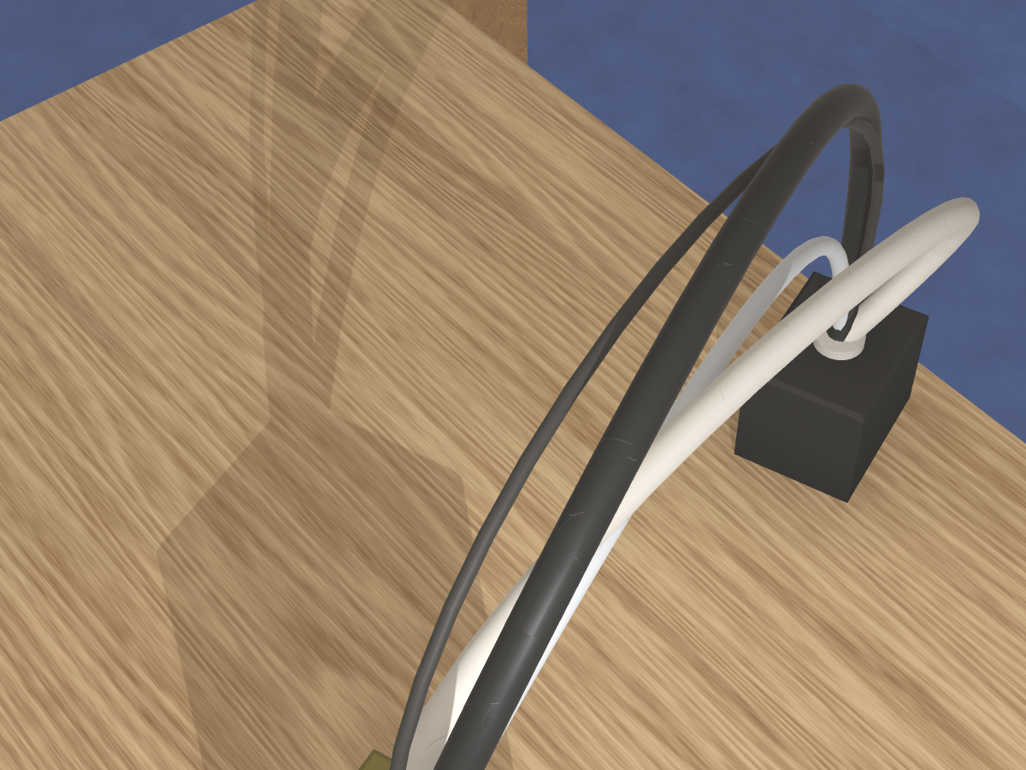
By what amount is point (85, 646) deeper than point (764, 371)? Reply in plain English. Around 20.4 cm, I think.
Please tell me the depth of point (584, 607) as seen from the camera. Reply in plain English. Looks like 75.4 cm.
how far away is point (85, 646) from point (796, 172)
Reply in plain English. About 39.3 cm.
